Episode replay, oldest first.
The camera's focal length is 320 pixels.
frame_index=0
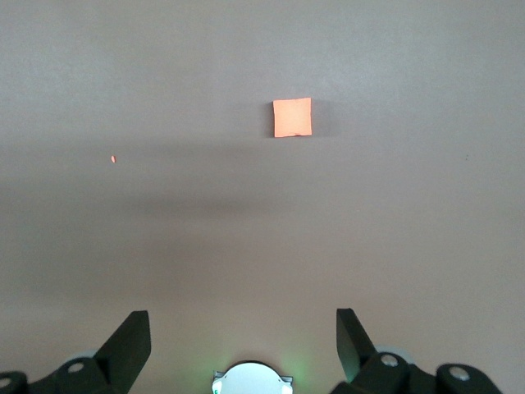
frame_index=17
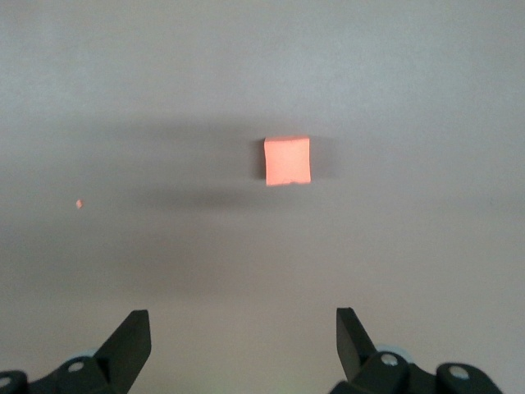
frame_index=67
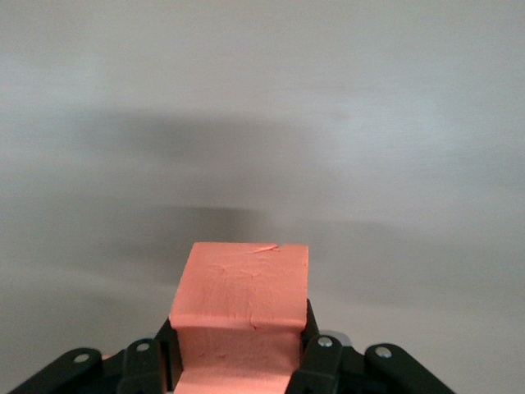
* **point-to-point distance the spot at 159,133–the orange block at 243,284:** 0.16 metres
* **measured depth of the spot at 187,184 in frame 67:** 0.27 metres
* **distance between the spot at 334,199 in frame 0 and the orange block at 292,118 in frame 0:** 0.19 metres
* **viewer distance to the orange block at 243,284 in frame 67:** 0.15 metres
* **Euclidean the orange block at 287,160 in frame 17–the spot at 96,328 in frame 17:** 0.49 metres
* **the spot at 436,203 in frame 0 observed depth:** 0.61 metres
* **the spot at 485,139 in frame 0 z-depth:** 0.57 metres
